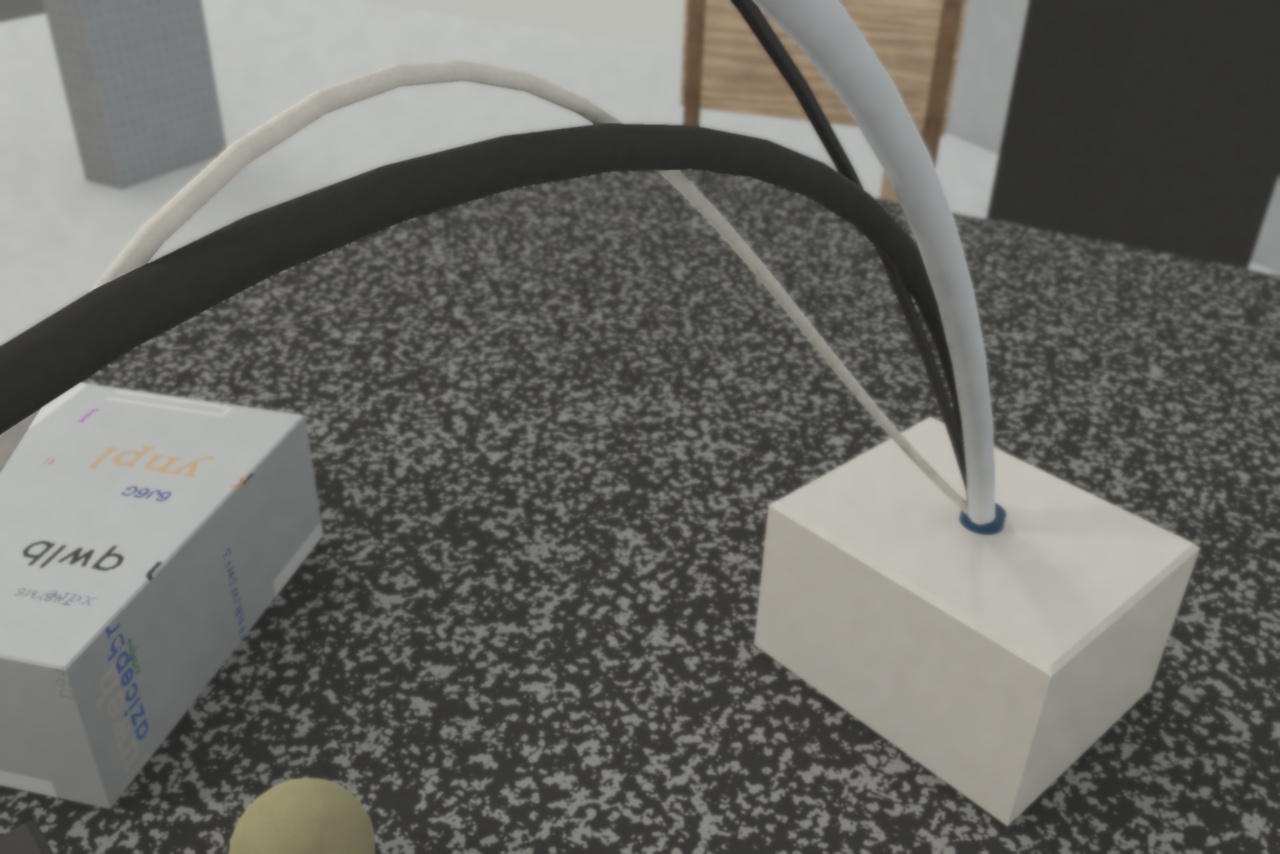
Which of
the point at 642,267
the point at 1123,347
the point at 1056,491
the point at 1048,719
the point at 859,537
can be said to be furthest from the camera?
the point at 642,267

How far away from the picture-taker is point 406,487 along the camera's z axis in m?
0.548

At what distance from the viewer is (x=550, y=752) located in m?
0.409

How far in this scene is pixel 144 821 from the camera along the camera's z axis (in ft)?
1.242

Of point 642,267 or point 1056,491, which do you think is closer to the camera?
point 1056,491

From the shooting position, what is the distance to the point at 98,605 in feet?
1.225

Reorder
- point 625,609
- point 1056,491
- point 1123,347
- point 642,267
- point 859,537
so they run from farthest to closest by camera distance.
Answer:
1. point 642,267
2. point 1123,347
3. point 625,609
4. point 1056,491
5. point 859,537

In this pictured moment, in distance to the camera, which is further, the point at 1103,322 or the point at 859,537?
the point at 1103,322

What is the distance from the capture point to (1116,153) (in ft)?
7.136

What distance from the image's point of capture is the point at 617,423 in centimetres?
60.4

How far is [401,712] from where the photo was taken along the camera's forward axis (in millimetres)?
423

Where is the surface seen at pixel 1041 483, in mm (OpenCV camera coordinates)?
(154, 22, 435)

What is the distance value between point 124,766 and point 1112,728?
1.166 feet

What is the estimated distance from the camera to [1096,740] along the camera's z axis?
1.379 feet

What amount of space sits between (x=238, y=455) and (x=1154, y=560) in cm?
34.6

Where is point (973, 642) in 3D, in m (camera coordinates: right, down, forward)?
(0.108, 0.070, 0.367)

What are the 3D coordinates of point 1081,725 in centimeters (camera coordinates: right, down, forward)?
(15.4, 10.4, 39.5)

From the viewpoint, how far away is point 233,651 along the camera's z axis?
44.9 cm

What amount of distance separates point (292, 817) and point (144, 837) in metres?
0.078

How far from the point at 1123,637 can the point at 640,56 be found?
4.545m

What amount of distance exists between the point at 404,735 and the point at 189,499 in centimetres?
12.0

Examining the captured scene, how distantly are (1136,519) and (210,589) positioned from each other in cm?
34.5

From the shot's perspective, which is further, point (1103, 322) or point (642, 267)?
point (642, 267)
